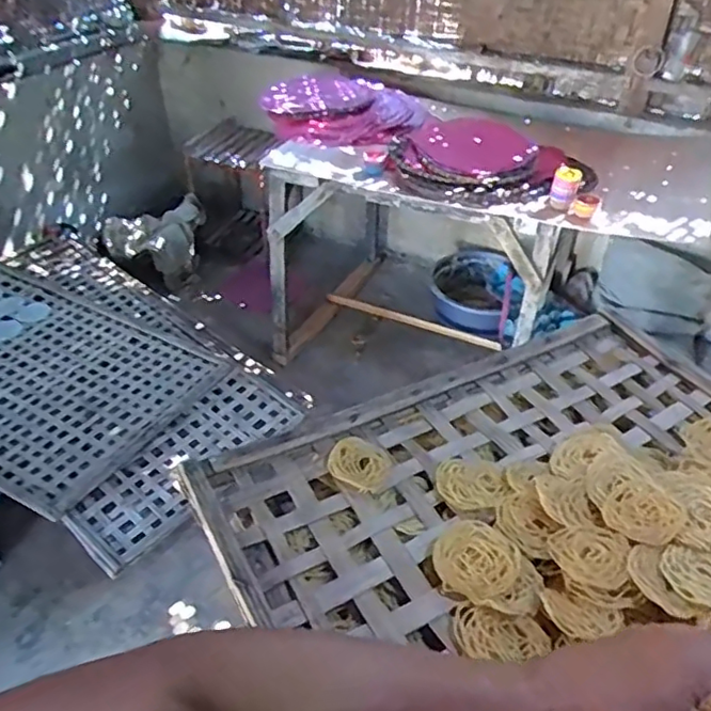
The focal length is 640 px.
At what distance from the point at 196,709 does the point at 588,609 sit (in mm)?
302

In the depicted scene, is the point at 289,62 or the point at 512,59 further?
the point at 289,62

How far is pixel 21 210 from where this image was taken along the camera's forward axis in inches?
82.85

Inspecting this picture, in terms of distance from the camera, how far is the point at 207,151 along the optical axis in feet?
7.005

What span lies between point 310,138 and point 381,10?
1.956 feet

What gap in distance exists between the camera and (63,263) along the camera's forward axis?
6.058 feet

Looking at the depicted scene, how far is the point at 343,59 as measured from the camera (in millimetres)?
2165

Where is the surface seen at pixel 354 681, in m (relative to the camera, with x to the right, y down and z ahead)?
(0.000, 0.185, 0.361)

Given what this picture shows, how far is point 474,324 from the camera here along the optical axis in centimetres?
222.3

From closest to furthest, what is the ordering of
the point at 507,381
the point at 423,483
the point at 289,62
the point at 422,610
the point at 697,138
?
1. the point at 422,610
2. the point at 423,483
3. the point at 507,381
4. the point at 697,138
5. the point at 289,62

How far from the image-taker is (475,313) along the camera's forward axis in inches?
87.34

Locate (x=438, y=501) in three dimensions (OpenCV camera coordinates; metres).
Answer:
(0.076, 0.134, 0.587)

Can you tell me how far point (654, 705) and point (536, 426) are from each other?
35.5 cm

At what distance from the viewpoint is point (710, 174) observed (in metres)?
1.851

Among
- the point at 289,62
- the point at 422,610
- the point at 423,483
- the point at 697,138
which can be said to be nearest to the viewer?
the point at 422,610

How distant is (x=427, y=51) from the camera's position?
2085mm

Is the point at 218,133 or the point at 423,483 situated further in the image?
the point at 218,133

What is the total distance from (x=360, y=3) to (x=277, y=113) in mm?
562

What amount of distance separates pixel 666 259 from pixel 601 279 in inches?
8.66

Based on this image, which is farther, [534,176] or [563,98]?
[563,98]

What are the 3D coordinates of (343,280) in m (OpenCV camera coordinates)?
(-0.047, -0.290, 2.460)

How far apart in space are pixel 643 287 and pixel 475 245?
23.35 inches

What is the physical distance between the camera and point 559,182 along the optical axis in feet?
4.866
